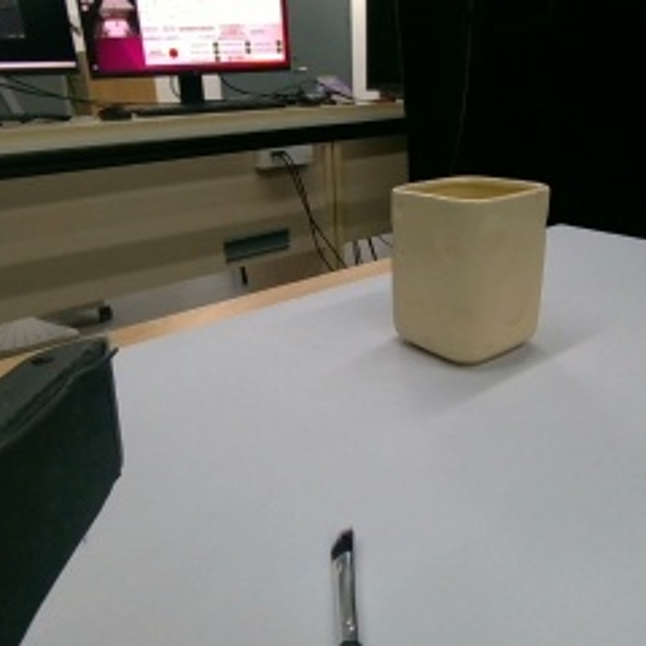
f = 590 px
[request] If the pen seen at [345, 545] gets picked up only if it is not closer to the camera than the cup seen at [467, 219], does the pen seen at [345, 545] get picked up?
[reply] No.
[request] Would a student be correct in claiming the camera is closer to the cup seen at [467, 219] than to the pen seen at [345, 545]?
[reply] No.
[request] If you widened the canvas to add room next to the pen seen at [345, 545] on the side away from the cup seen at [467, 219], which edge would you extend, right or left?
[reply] Left.
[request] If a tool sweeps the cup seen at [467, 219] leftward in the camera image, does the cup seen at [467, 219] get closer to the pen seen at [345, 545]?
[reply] Yes.
